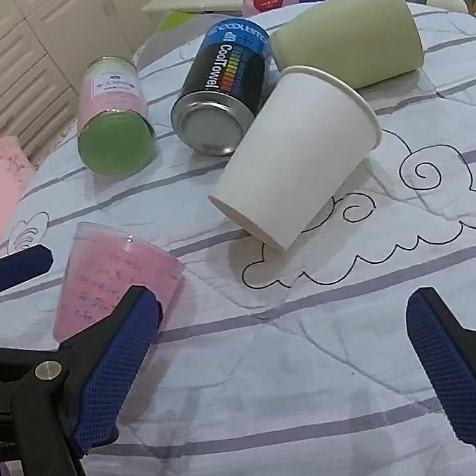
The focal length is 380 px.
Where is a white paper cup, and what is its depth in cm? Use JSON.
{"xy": [316, 129], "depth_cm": 19.9}
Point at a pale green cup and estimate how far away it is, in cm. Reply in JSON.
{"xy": [361, 37], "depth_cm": 25.2}
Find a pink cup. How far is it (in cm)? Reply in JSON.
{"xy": [108, 261], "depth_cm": 19.1}
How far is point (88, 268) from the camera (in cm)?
19.0
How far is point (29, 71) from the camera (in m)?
1.519
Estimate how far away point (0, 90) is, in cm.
143.1
